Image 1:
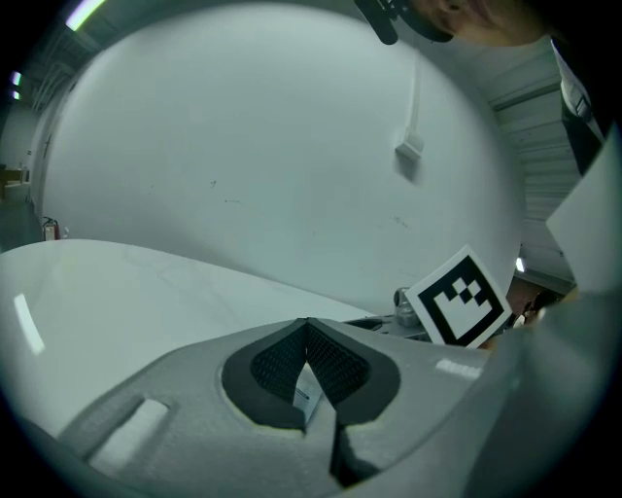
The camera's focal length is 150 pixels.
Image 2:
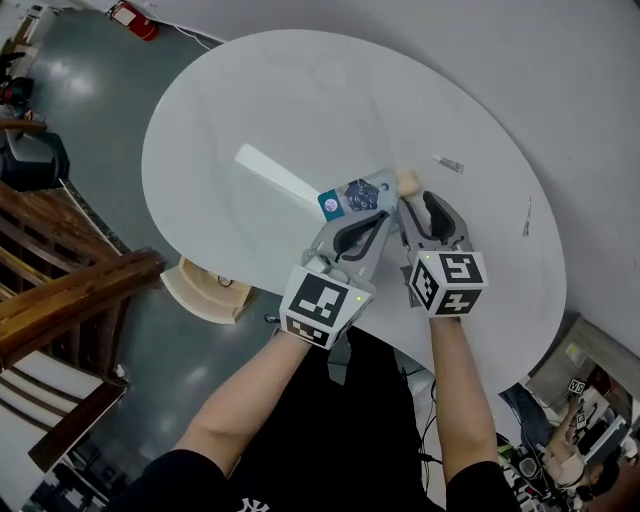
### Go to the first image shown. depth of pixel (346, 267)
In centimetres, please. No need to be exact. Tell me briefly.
Close to 46cm.

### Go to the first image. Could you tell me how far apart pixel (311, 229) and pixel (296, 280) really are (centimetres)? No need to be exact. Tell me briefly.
About 16cm.

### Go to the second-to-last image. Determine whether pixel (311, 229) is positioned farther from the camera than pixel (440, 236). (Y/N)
N

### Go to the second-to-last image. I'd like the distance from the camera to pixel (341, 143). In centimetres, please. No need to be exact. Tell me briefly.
39cm from the camera.

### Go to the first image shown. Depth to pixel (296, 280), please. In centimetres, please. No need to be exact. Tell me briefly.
Close to 44cm.

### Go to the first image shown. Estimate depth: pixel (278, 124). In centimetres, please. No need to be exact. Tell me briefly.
Looks like 35cm.

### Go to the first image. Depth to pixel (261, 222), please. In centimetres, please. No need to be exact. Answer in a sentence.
Pixel (261, 222) sits about 40cm away.

